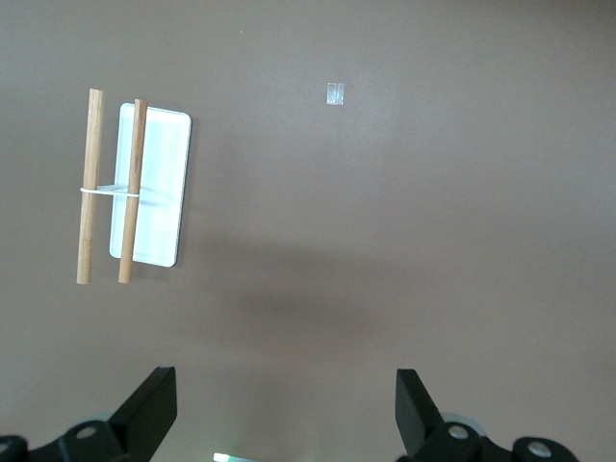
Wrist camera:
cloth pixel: Not visible.
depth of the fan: No fan visible.
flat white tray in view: Yes.
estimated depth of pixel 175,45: 0.541m.
